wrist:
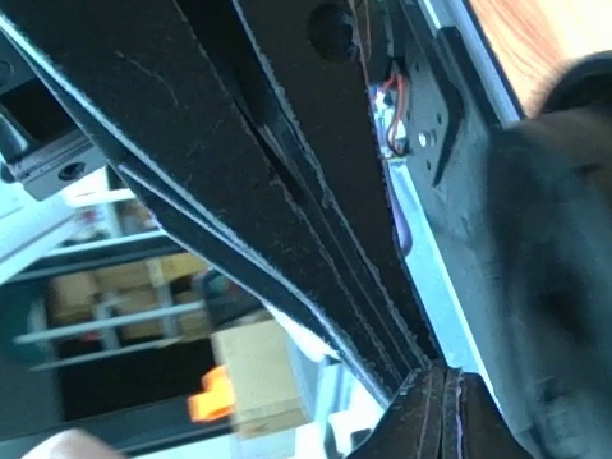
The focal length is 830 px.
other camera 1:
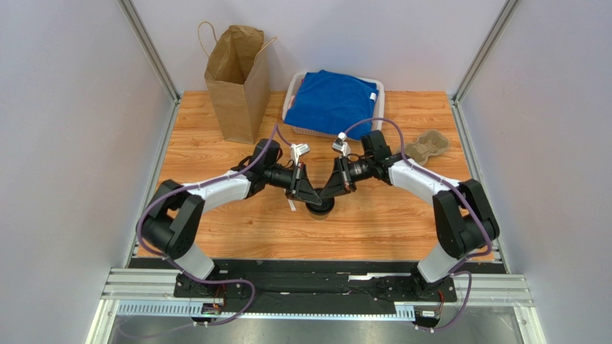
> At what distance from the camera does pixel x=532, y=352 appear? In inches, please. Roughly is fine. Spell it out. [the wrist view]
five inches
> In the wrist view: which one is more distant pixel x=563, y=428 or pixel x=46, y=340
pixel x=46, y=340
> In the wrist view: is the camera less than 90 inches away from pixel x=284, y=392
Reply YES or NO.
NO
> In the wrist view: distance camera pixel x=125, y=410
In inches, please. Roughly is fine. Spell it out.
one hundred ninety-six inches
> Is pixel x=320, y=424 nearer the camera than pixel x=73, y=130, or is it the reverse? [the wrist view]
pixel x=73, y=130
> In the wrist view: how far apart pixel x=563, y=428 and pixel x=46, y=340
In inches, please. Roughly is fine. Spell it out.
two hundred seventeen inches
